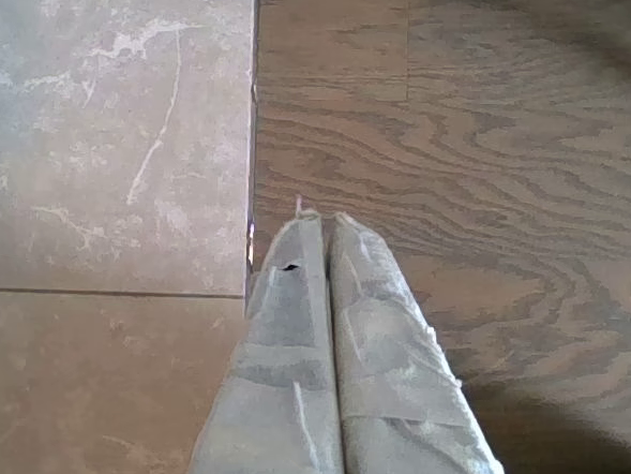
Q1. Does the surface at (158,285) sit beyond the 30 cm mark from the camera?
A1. Yes

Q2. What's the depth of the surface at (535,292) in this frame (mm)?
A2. 598 mm

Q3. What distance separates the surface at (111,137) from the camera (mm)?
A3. 569 mm

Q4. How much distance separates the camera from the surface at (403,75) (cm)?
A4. 60 cm

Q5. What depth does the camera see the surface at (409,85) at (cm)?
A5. 60 cm

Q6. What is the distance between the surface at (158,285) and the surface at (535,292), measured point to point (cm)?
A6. 32 cm

